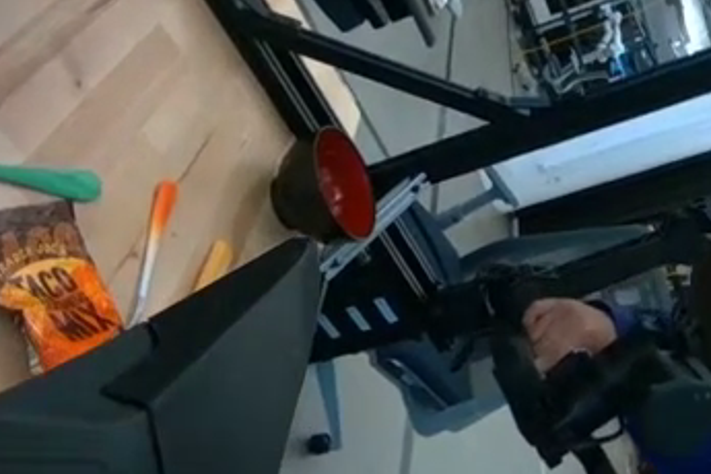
<question>Give the straight-line distance between the snack packet at (23, 262) and the tool tip. Report lengths in cm. Return JSON.</question>
<answer>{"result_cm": 35.3}</answer>
